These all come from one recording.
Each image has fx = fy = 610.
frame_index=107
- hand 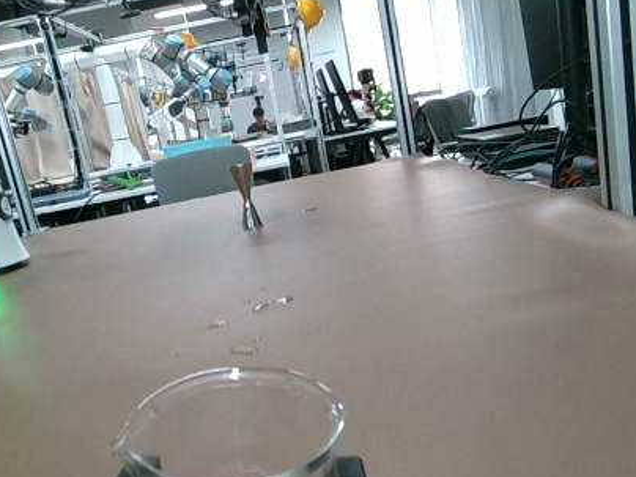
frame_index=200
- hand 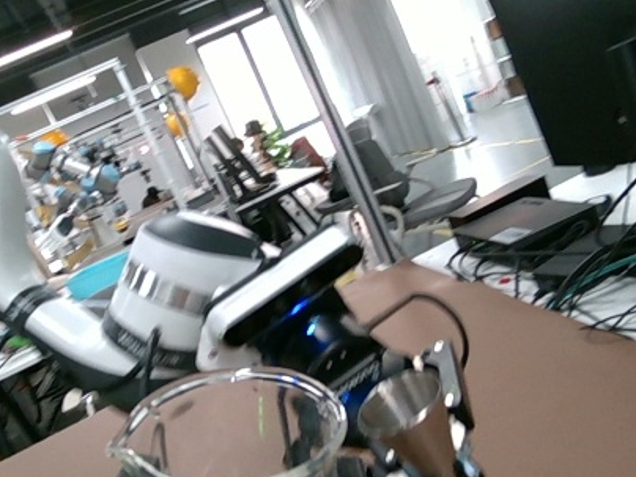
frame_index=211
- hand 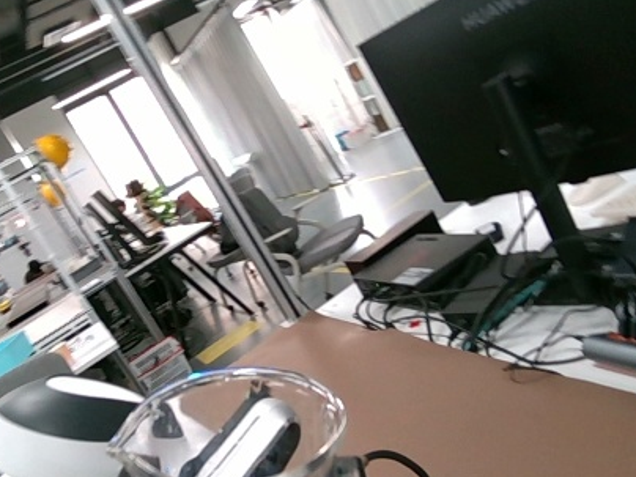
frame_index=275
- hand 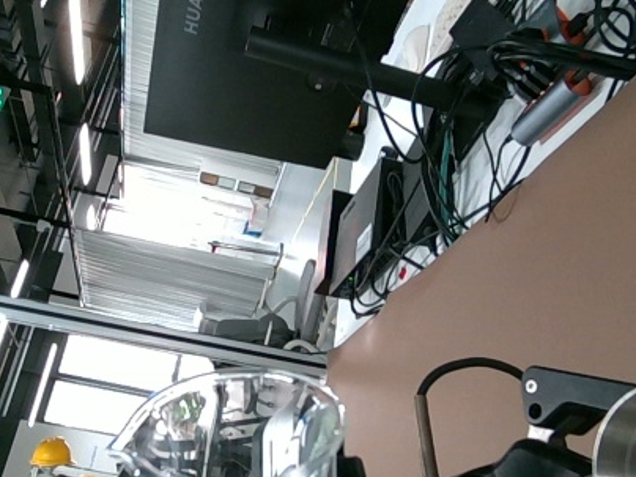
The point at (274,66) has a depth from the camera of 88.1 centimeters.
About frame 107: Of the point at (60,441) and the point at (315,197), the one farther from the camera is the point at (315,197).
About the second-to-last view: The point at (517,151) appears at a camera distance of 82.7 centimeters.
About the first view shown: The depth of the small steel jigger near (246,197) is 112.5 centimeters.
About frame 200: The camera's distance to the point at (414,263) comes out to 136.8 centimeters.
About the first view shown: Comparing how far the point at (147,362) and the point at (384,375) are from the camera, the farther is the point at (147,362).
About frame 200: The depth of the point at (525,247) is 110.7 centimeters.
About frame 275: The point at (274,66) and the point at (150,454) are 79.7 centimeters apart.
